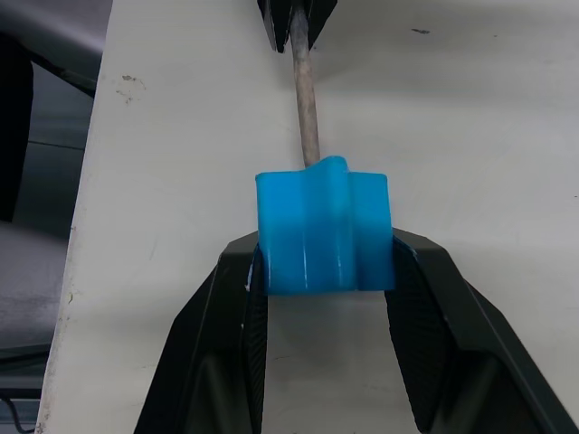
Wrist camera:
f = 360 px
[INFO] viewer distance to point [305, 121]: 9.9 cm
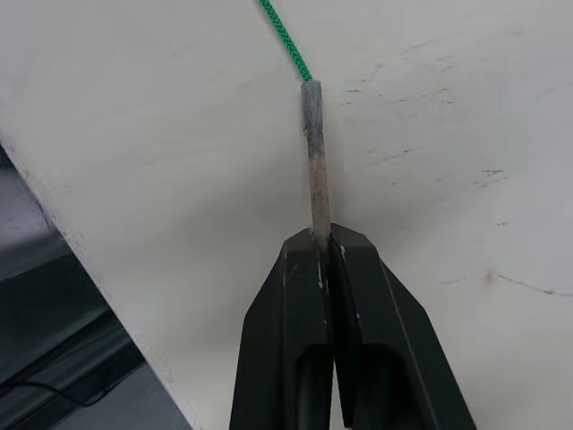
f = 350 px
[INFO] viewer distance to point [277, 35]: 10.2 cm
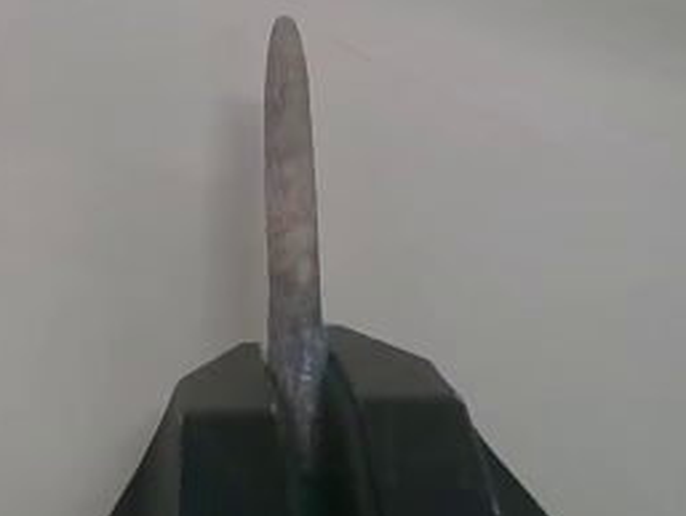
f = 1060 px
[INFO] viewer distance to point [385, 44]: 13.6 cm
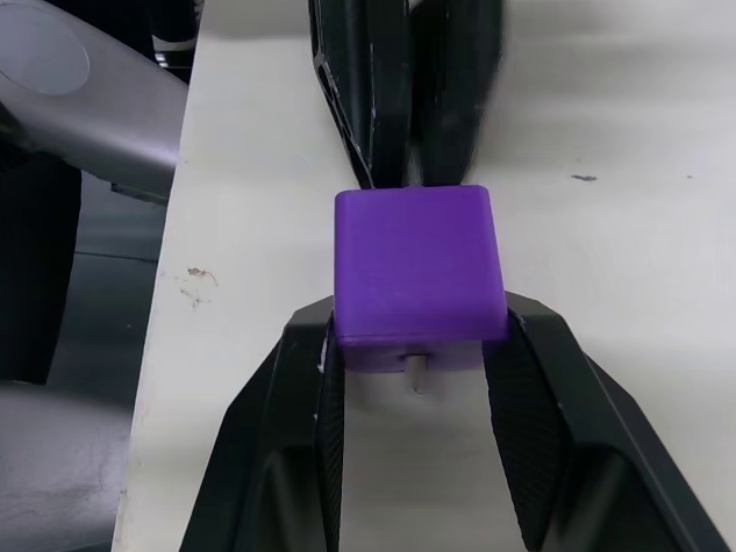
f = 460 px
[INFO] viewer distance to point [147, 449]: 9.3 cm
